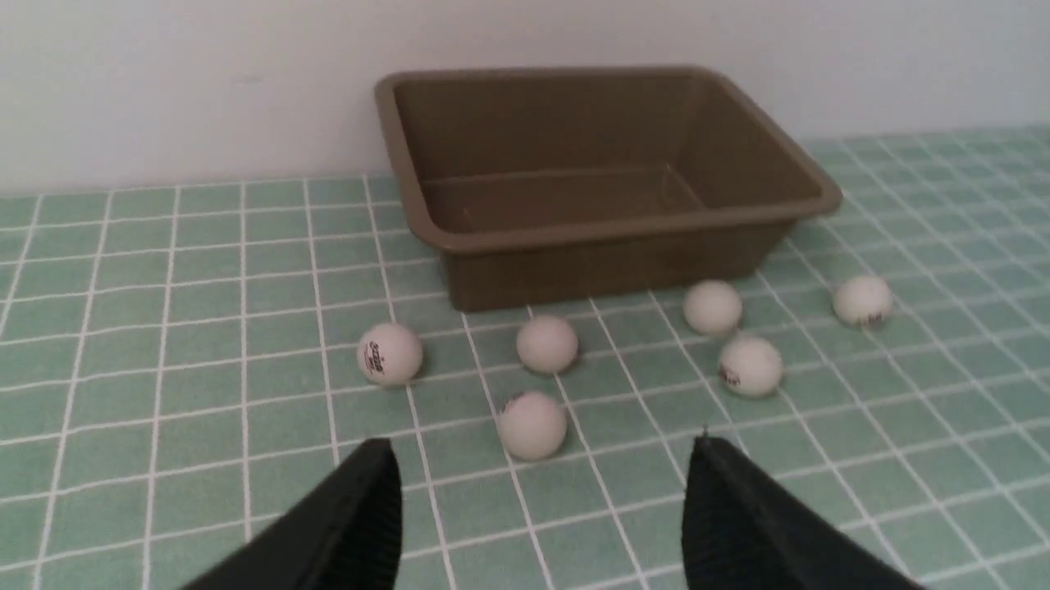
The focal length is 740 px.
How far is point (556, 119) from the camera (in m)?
0.630
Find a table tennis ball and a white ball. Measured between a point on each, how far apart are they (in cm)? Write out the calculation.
Table tennis ball: at (530, 424), depth ≈ 41.0 cm
White ball: at (388, 347), depth ≈ 44.0 cm
Offset in the image plane ≈ 9.4 cm
Depth offset = 44.0 − 41.0 = 3.0 cm
Total distance = √(offset in the image plane² + depth offset²) = √(9.4² + 3.0²) = 9.9 cm
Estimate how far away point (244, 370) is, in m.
0.461
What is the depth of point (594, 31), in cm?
60.9
